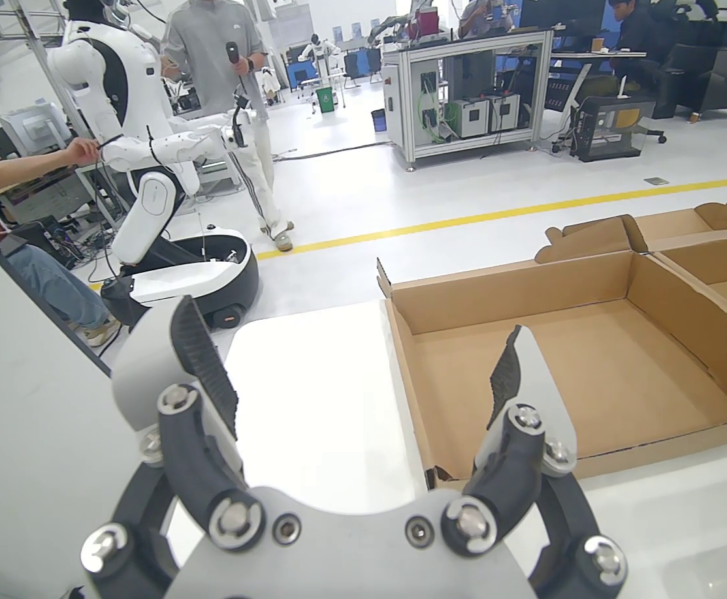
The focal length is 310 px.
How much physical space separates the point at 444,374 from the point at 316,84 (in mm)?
7181

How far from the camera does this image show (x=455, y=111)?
281.8cm

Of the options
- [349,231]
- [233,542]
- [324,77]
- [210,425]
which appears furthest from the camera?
[324,77]

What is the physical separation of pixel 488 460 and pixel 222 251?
1874 mm

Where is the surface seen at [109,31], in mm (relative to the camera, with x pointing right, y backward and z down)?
(-860, -970, -914)

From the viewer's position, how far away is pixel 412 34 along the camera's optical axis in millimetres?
2589

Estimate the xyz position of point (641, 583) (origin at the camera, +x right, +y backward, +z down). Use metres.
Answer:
(0.196, -0.190, 0.198)

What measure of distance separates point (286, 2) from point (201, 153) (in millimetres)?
5686

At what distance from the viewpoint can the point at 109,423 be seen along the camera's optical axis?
47.4 centimetres

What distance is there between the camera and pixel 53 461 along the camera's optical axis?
371 mm

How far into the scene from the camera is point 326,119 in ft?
16.17

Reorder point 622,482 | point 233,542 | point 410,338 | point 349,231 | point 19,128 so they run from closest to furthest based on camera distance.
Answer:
point 233,542, point 622,482, point 410,338, point 349,231, point 19,128

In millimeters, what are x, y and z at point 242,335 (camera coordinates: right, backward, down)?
(-185, -469, 54)

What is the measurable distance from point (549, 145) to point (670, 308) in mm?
3243

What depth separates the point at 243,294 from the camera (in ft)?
5.18

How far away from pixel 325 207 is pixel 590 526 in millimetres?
2687

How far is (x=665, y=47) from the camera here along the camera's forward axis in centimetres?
228.9

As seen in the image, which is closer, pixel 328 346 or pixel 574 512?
pixel 574 512

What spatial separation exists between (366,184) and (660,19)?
2.59 metres

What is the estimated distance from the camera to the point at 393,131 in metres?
3.06

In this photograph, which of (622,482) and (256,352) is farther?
(256,352)

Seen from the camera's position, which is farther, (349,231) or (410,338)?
(349,231)

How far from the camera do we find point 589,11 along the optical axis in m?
2.15
